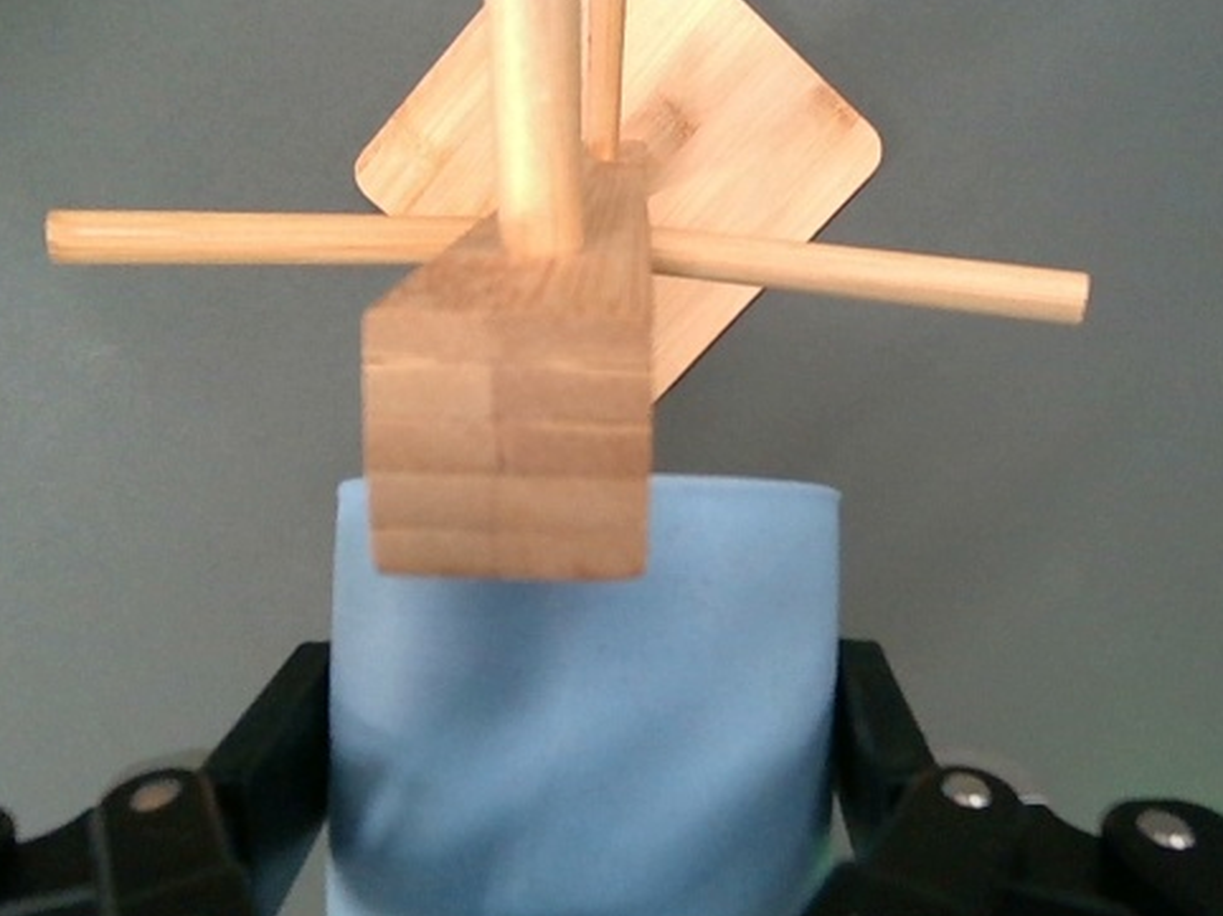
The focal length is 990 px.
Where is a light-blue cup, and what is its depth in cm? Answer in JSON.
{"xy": [579, 765], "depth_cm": 11.6}
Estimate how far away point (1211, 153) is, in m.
0.41
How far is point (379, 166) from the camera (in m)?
0.41
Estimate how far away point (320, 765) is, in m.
0.14
